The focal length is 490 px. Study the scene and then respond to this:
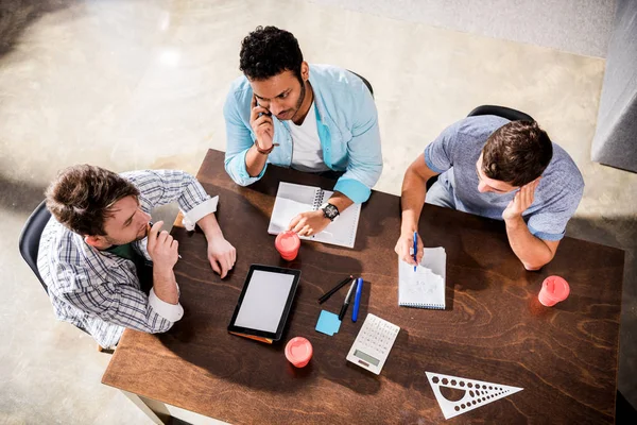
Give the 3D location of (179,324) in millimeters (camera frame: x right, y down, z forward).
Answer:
(-457, 369, 1609)

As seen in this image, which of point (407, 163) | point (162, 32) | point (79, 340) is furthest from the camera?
point (162, 32)

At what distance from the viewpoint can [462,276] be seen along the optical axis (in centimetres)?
168

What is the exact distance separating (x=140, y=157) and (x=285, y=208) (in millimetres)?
1619

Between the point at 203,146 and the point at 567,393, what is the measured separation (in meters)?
2.39

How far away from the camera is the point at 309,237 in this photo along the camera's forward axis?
1762 mm

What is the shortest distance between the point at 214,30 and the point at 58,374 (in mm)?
2485

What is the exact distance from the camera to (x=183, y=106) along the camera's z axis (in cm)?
325

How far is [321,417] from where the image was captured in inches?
57.3

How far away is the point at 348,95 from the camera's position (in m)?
1.80

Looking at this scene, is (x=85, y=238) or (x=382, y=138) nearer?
(x=85, y=238)

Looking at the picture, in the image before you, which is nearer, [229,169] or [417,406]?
[417,406]

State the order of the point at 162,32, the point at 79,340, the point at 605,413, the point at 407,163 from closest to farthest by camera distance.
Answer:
the point at 605,413
the point at 79,340
the point at 407,163
the point at 162,32

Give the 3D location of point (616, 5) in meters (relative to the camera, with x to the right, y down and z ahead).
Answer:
(2.18, -1.51, 3.57)

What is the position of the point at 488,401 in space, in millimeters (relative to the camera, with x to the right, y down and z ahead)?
(518, 573, 1484)

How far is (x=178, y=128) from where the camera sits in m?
3.17

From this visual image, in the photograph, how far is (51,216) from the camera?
64.6 inches

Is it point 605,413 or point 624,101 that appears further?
point 624,101

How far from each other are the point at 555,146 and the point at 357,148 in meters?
0.71

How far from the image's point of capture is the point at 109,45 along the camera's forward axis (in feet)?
11.6

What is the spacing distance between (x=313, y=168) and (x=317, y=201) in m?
0.38

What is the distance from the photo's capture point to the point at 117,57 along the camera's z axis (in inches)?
136

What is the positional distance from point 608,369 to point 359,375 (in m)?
0.78
